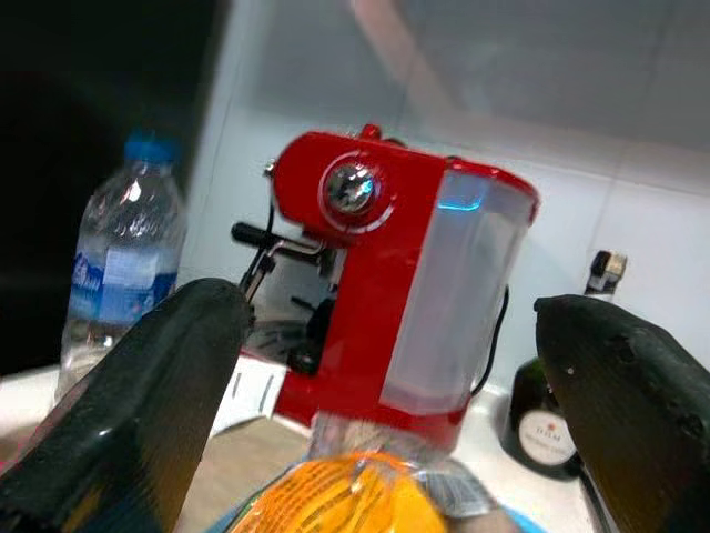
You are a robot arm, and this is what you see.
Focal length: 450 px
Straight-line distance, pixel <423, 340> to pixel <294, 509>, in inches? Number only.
10.6
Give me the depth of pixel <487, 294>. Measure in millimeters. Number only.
422
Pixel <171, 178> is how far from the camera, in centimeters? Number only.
29.1
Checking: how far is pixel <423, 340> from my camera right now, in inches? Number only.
15.6
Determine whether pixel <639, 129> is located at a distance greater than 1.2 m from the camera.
No
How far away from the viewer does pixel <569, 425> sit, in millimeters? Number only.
88
